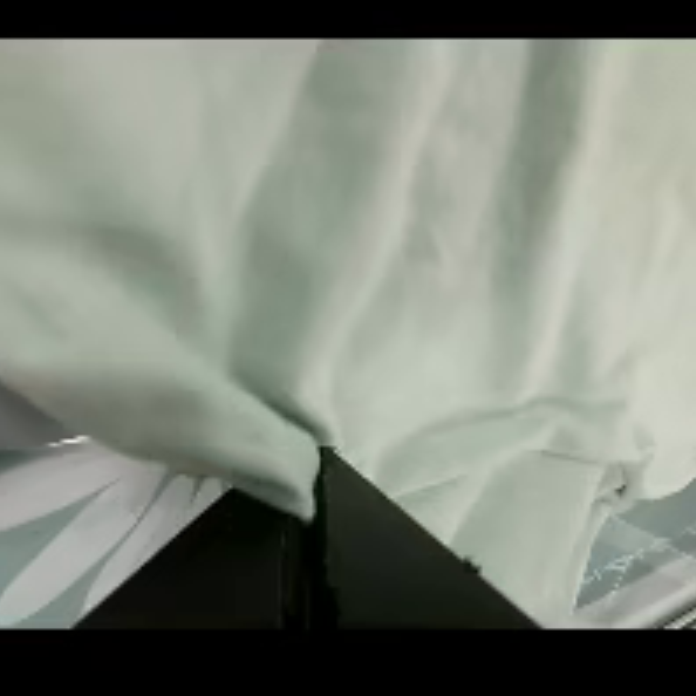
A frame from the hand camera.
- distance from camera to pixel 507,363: 22.0 centimeters
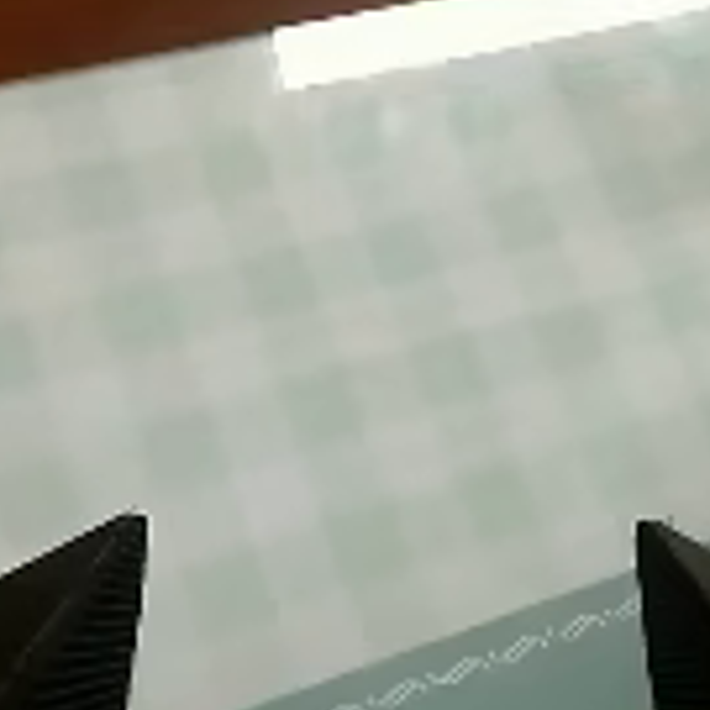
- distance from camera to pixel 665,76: 80.2 centimeters
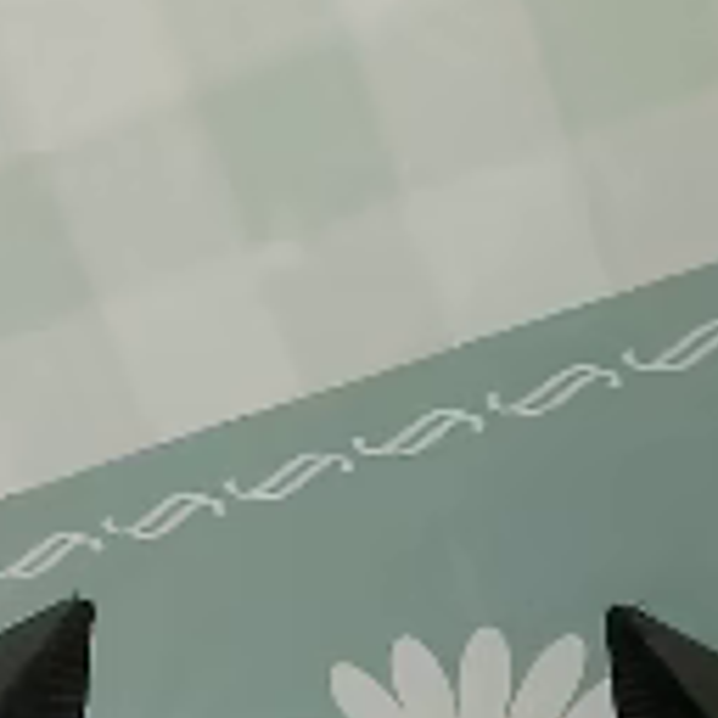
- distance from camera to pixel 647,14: 30.7 centimeters
